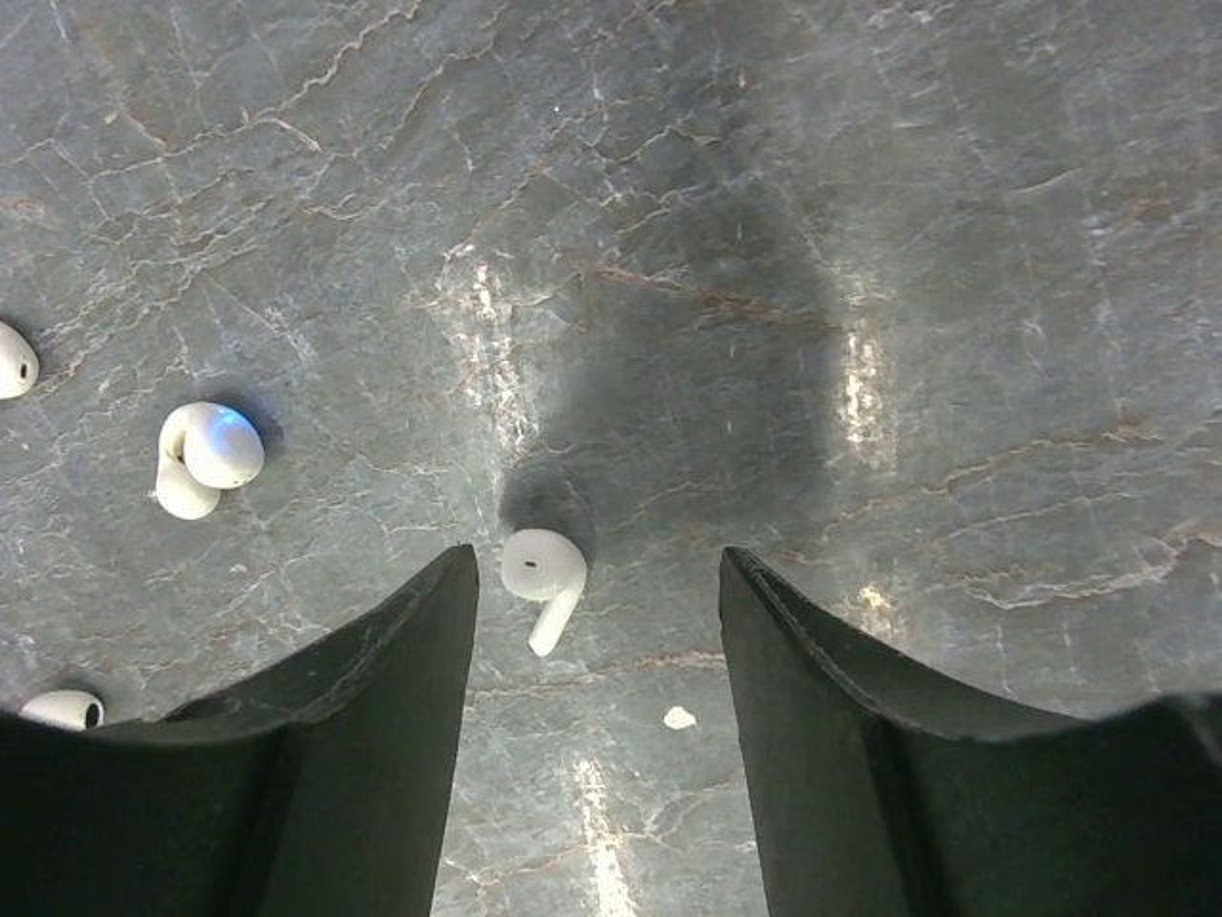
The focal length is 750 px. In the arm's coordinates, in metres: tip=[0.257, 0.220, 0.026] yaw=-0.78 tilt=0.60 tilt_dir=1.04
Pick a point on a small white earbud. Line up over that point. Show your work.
Small white earbud: at (541, 562)
Where the gripper would land: (610, 535)
Error right in the picture ≈ -0.013 m
Error up in the picture ≈ -0.003 m
Picture right, in the arm's axes = (cos(yaw), sin(yaw)) = (cos(-0.78), sin(-0.78)) = (0.711, -0.703)
Picture up, in the arm's axes = (-sin(yaw), cos(yaw)) = (0.703, 0.711)
Move = error right × picture right + error up × picture up = -0.013 × (0.711, -0.703) + (-0.003) × (0.703, 0.711) = (-0.011, 0.007) m
Goal = tip + move = (0.257, 0.220) + (-0.011, 0.007) = (0.246, 0.227) m
Distance to move = √((-0.011)² + 0.007²) = 0.013 m
Lined up already (within 0.02 m)? 0.013 < 0.02, so yes
